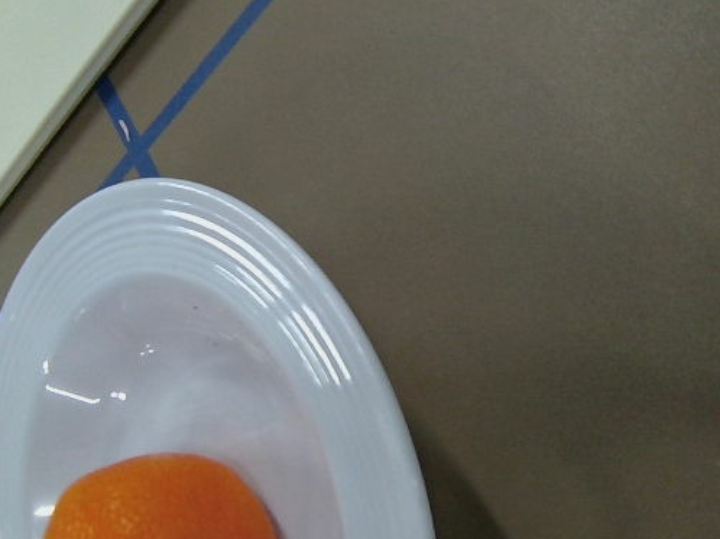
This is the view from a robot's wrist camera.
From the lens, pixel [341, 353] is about 148 millimeters away.
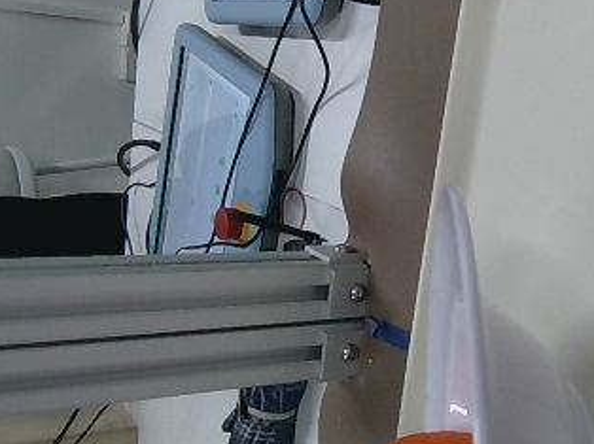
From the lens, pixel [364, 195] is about 458 millimeters away.
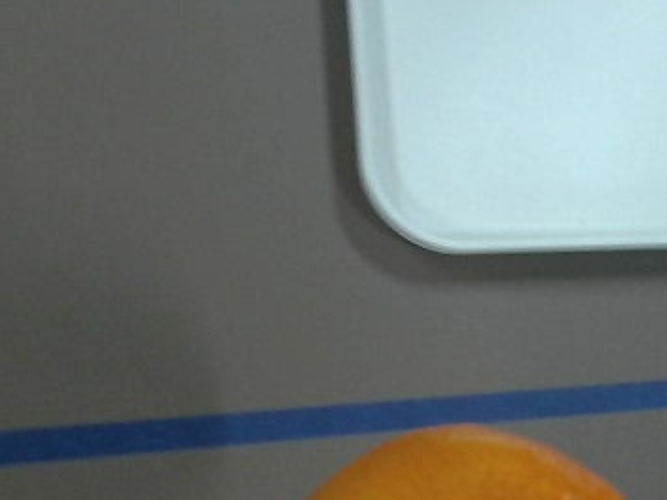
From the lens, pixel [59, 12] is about 305 millimeters away.
